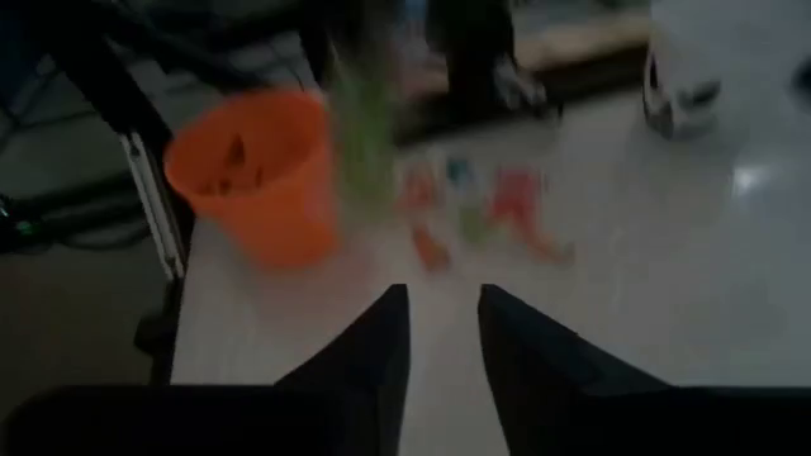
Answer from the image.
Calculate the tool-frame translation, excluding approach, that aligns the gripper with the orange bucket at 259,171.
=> 17.1 centimeters left, then 4.0 centimeters down
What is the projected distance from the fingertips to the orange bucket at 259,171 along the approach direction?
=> ~33.5 centimeters
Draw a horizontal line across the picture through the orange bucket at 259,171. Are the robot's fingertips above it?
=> no
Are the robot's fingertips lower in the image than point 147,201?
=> yes
